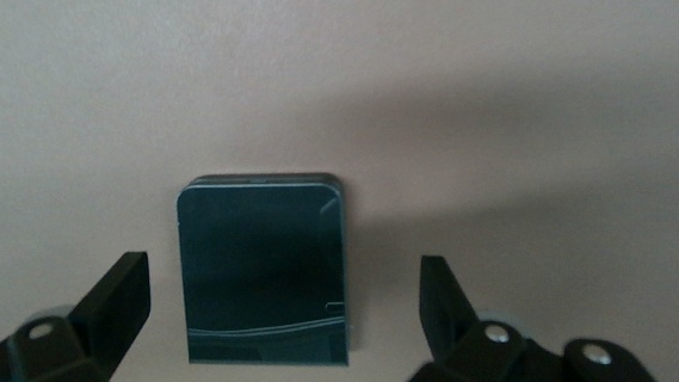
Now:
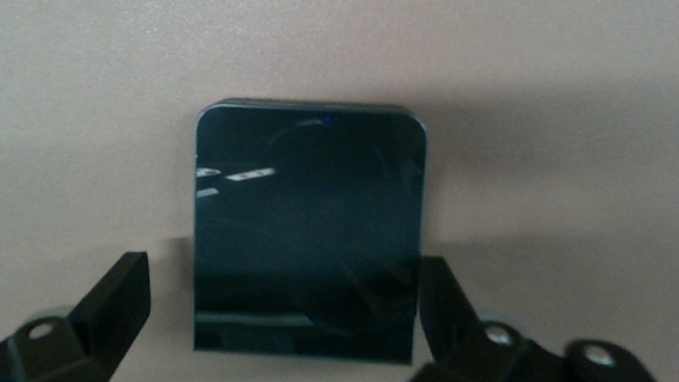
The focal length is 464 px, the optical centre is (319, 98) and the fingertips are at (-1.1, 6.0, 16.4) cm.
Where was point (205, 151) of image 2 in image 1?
[185, 216]
